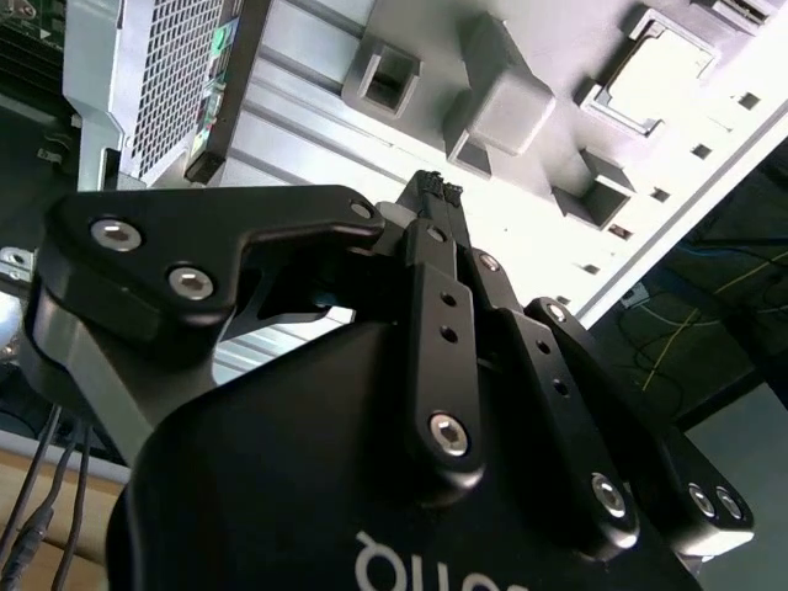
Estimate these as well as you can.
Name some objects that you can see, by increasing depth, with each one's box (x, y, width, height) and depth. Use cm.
1. gray plastic block: [443, 15, 112, 152]; 19.5 cm
2. perforated metal panel: [132, 0, 90, 177]; 22.1 cm
3. white square component: [608, 30, 106, 92]; 29.6 cm
4. gray plastic block: [355, 37, 66, 81]; 31.3 cm
5. gray plastic block: [553, 150, 82, 80]; 34.6 cm

